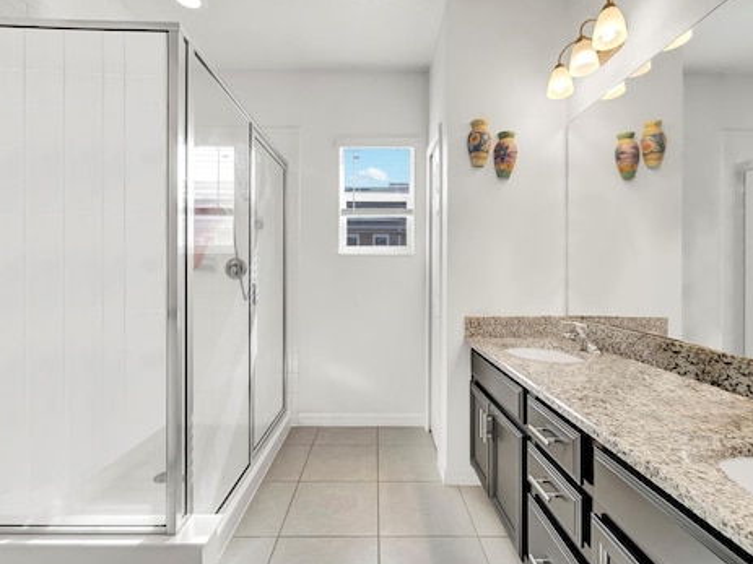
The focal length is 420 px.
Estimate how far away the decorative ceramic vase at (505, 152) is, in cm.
233.2
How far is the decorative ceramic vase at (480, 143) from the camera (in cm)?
232.4
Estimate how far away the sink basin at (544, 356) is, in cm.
202.1
